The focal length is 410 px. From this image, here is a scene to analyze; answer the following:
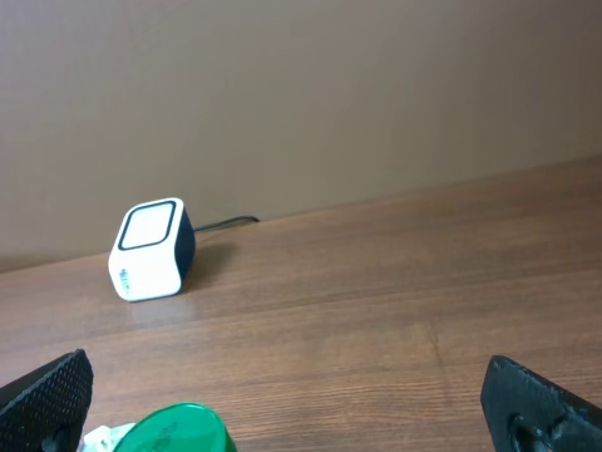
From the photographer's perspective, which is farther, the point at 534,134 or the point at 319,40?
the point at 534,134

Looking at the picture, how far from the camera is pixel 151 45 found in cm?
53.5

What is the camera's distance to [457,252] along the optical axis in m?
0.455

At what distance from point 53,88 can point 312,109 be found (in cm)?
37.1

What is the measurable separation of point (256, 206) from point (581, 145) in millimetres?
480

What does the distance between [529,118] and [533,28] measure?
0.381ft

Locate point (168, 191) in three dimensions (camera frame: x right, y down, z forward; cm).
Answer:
(-20.9, -5.5, 63.6)

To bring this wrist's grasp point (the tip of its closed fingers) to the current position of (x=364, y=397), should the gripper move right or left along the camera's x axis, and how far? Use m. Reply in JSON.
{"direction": "right", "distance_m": 0.051}

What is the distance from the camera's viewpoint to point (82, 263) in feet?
2.186

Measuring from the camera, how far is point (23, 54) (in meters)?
0.542

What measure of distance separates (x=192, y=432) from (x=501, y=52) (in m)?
0.560

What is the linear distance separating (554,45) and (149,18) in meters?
0.524

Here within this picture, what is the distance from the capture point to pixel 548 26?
517mm

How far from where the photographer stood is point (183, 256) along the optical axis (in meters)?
0.525

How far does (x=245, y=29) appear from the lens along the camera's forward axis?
1.718ft

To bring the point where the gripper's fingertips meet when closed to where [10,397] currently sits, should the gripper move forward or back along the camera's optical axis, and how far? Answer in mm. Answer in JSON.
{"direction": "back", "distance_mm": 27}

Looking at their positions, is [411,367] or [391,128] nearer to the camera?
[411,367]

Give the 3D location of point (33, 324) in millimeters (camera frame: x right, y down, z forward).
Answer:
(-353, 130, 521)

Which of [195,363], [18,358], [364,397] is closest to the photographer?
[364,397]

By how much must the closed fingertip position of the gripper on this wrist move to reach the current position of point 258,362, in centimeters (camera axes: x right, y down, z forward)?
(-3.5, 8.9, 27.5)

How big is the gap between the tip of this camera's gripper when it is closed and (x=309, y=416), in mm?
238

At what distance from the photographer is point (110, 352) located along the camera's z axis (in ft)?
1.410

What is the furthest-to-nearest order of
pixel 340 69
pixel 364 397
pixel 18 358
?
1. pixel 340 69
2. pixel 18 358
3. pixel 364 397

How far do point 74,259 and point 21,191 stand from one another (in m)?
0.137

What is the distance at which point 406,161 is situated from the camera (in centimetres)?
60.4

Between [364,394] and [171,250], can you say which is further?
[171,250]

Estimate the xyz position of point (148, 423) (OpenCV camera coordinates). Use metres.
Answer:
(-0.085, 0.110, 0.223)
